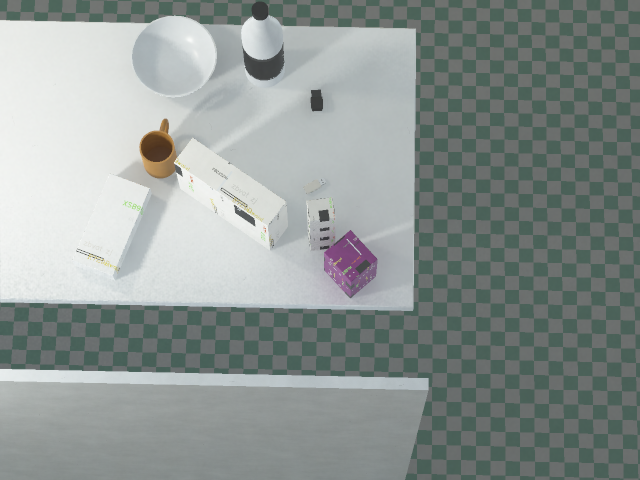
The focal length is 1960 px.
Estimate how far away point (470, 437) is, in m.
4.39
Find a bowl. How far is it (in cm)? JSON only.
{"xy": [173, 56], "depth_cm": 377.1}
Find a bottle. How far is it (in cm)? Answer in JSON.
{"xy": [263, 47], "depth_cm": 356.8}
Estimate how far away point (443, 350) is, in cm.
444.1
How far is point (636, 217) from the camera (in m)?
4.53
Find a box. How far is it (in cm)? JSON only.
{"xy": [350, 264], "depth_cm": 353.4}
